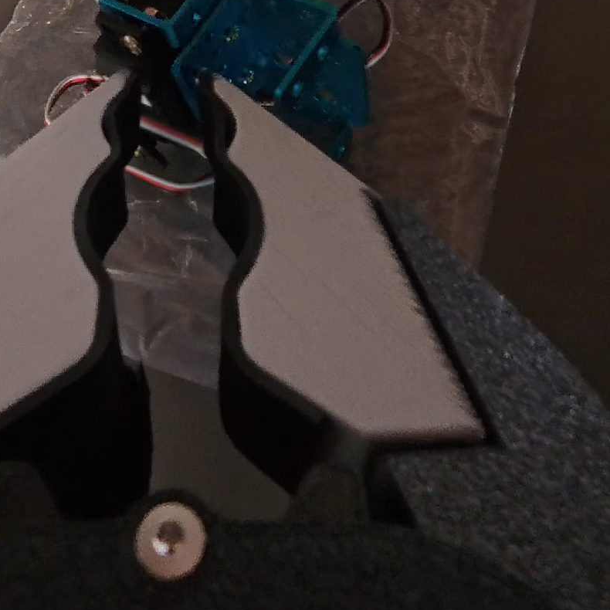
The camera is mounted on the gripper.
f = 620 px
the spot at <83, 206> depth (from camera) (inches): 3.5
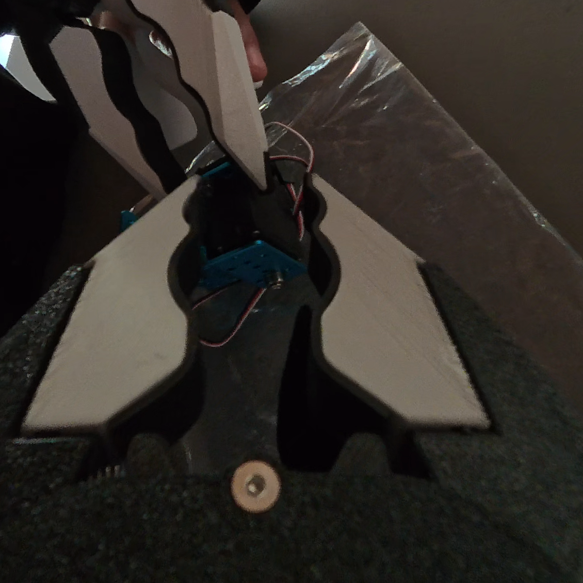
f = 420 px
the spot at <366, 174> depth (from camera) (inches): 7.2
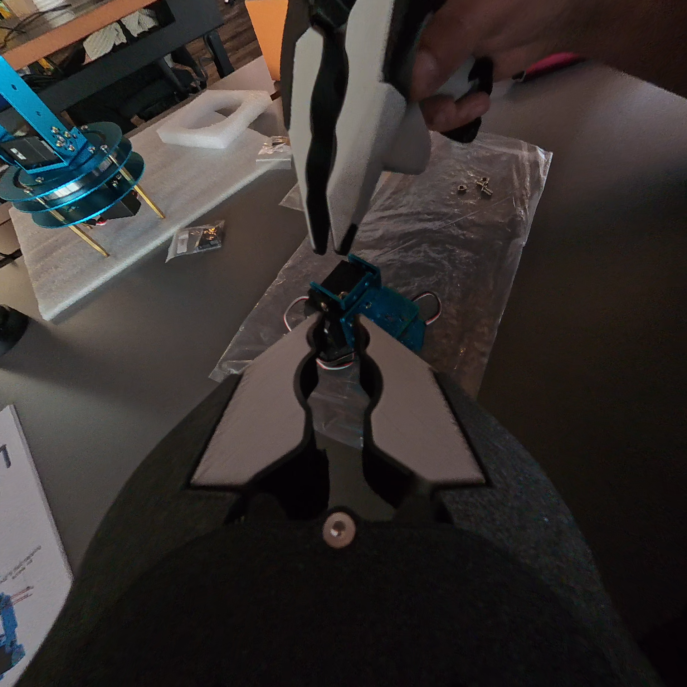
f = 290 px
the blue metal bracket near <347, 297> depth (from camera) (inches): 5.7
